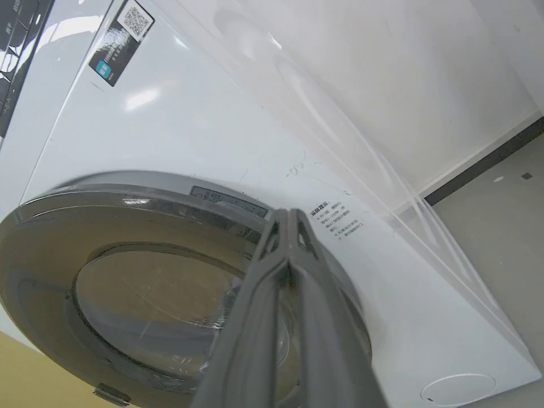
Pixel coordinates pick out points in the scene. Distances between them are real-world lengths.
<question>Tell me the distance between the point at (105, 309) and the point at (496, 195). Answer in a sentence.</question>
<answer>The point at (105, 309) and the point at (496, 195) sit about 87.7 cm from each other.</answer>
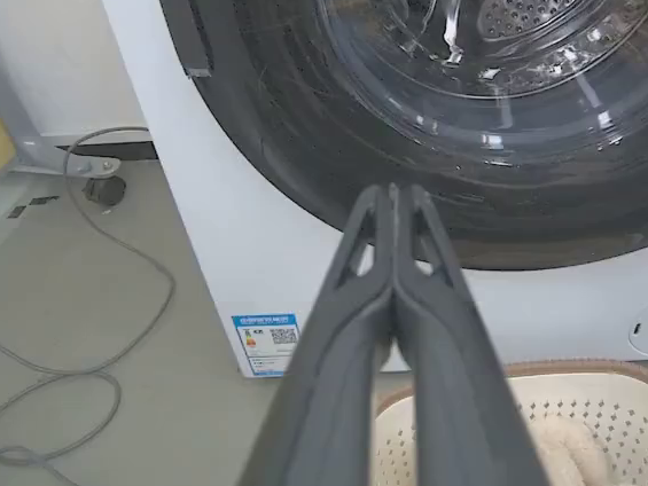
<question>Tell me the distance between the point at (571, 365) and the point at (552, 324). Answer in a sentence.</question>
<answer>The point at (571, 365) and the point at (552, 324) sit about 9.4 cm from each other.</answer>
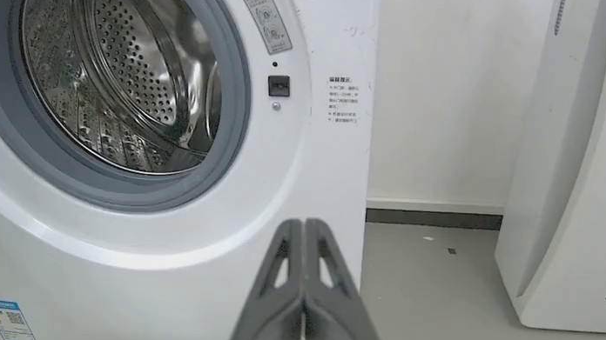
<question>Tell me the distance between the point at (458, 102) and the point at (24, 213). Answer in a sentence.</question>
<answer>The point at (458, 102) and the point at (24, 213) sit about 82.4 cm from each other.</answer>
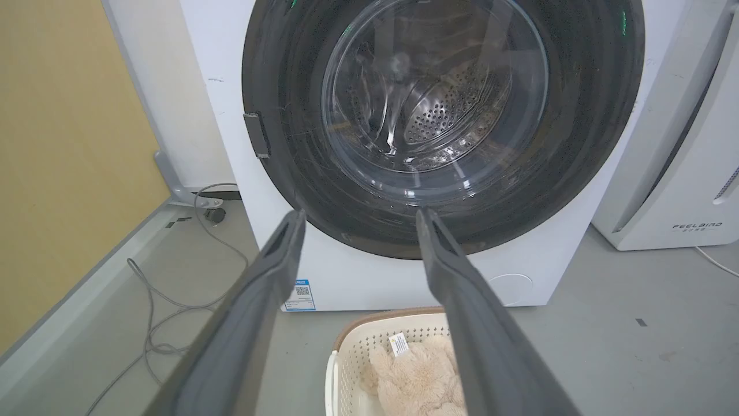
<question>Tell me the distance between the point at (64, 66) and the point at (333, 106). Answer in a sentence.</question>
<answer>The point at (64, 66) and the point at (333, 106) sit about 76.3 cm from each other.</answer>
